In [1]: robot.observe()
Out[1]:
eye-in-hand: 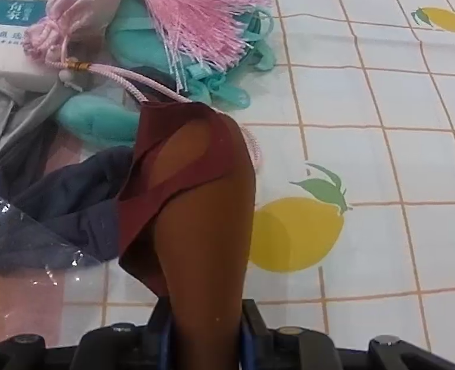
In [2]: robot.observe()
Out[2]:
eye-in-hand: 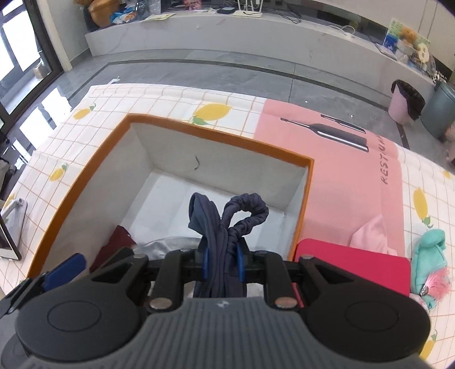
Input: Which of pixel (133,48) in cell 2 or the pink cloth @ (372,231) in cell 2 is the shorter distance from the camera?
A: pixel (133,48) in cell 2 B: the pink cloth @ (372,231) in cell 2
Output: B
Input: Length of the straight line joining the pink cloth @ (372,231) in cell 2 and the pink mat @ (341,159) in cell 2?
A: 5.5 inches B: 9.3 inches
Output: A
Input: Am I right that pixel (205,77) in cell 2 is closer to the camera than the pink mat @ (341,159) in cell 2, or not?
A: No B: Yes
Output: A
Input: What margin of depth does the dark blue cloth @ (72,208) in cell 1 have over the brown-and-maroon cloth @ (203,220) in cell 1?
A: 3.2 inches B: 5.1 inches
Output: A
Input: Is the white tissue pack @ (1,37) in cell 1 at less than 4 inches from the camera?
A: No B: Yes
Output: A
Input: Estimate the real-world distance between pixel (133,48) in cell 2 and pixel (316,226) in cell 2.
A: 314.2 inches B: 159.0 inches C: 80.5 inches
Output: C
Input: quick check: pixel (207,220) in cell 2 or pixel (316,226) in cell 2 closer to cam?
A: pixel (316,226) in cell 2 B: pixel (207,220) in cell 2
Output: B
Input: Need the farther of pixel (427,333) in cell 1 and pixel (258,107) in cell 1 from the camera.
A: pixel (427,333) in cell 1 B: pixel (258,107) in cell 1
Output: B
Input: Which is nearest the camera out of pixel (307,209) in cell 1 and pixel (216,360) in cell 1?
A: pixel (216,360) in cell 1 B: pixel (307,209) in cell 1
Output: A
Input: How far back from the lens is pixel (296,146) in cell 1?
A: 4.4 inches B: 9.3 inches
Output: B
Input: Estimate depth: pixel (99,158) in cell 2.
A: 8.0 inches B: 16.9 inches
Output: A
